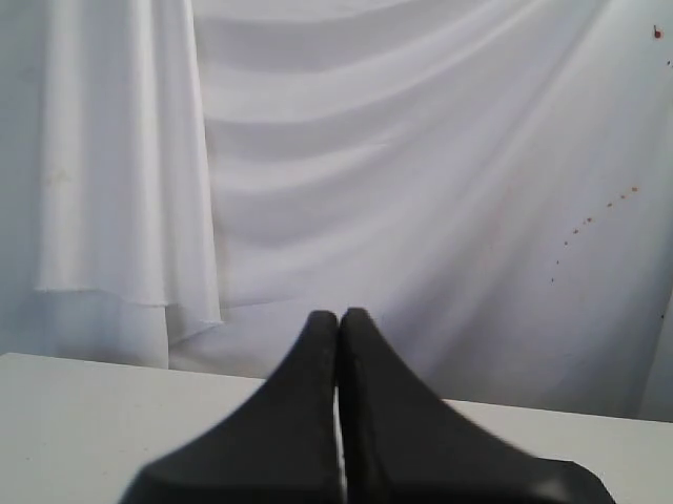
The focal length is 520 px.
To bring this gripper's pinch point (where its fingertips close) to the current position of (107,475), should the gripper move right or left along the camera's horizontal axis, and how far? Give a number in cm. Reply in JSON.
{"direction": "left", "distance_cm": 22.1}

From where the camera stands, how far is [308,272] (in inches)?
34.74

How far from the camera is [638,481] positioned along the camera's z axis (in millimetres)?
553

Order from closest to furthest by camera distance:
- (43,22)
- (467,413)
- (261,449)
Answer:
1. (261,449)
2. (467,413)
3. (43,22)

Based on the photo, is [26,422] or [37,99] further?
[37,99]

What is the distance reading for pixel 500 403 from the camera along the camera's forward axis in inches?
36.61

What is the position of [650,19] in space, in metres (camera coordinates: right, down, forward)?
(0.488, -0.324, 0.807)

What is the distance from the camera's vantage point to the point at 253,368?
2.967ft

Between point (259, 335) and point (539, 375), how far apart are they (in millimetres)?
497

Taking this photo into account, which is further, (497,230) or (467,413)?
(497,230)

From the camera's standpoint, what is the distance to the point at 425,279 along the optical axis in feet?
2.889

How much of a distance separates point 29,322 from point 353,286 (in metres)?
0.536

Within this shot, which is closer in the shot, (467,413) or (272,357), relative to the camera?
(467,413)

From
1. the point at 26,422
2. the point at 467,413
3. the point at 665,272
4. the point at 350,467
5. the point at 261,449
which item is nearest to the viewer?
the point at 261,449

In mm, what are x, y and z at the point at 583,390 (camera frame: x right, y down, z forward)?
(436, 284, 917)

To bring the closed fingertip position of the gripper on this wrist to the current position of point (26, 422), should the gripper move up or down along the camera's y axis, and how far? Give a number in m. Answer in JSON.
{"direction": "down", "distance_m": 0.185}

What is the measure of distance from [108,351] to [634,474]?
29.98 inches

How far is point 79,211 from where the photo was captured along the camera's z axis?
816 mm

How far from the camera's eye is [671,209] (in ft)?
2.838

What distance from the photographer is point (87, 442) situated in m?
0.556

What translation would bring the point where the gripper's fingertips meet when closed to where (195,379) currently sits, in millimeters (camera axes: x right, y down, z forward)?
(-194, 177, 599)

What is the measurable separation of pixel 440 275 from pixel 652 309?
0.363 m

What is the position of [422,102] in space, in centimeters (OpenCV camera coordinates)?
(13.9, -20.0, 82.1)

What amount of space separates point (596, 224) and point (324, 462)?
929 mm

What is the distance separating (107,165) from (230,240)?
22.3cm

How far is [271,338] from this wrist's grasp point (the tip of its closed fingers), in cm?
80.2

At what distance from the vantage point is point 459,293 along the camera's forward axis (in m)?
0.889
